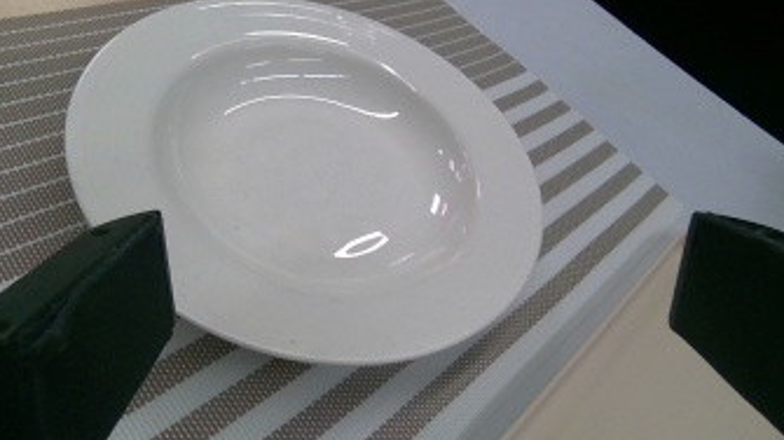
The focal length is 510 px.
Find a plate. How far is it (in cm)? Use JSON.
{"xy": [272, 120], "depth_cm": 26.8}
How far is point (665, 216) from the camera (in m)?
0.337
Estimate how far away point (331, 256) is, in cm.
23.2
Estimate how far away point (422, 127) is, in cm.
28.5
